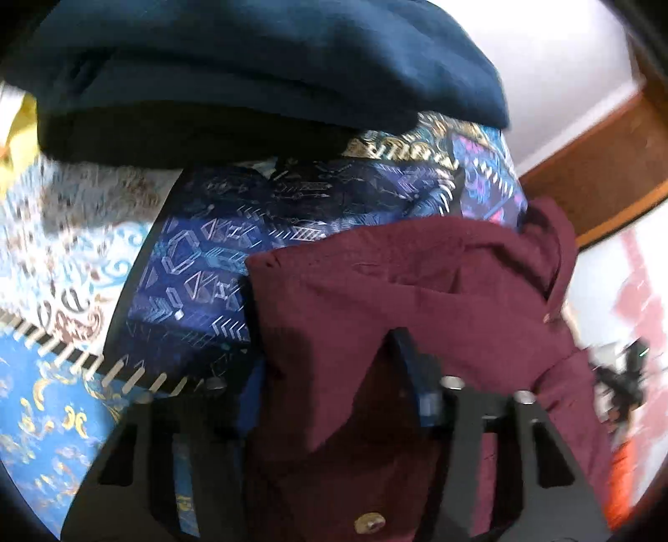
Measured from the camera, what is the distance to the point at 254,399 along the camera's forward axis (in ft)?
0.24

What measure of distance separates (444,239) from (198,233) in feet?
0.42

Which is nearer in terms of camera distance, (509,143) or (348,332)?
(348,332)

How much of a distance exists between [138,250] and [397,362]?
0.13m

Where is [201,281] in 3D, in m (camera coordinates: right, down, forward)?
(-0.062, 0.006, 0.107)

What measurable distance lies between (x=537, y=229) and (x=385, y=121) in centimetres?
16.7

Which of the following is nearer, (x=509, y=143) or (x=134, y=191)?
(x=134, y=191)

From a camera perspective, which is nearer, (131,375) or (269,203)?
(131,375)

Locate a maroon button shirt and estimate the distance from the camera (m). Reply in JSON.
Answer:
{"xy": [397, 300], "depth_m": 0.102}

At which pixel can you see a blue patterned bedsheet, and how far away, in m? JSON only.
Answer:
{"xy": [200, 267], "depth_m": 0.110}

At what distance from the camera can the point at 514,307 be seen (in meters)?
0.13

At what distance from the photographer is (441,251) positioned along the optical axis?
0.411 feet

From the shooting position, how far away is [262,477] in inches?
2.87

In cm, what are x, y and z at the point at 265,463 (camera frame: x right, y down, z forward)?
(-2.7, 7.4, 7.4)

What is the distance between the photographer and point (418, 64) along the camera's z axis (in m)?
0.06

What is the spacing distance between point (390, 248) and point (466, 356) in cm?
6.3

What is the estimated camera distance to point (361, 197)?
167 millimetres

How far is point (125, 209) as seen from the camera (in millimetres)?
108

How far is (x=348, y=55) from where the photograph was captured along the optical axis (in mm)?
56
